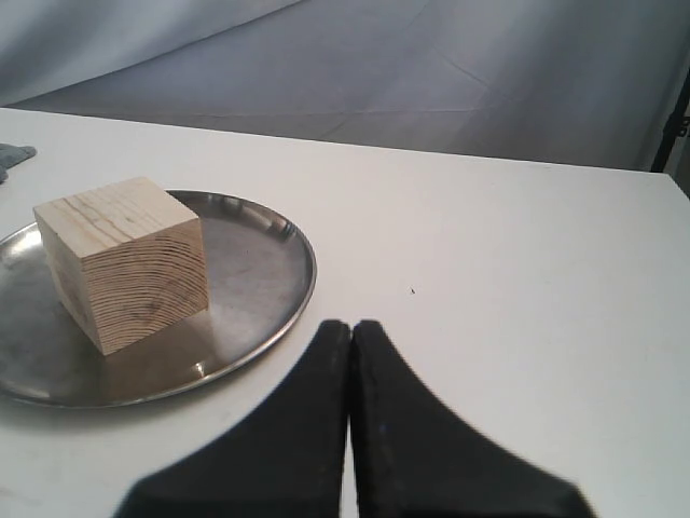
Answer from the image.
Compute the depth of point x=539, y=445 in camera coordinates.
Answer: roughly 28.3 centimeters
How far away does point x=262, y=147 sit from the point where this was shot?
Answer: roughly 59.0 centimeters
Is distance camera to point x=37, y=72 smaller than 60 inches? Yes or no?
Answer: yes
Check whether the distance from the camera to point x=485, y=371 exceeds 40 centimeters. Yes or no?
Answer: no
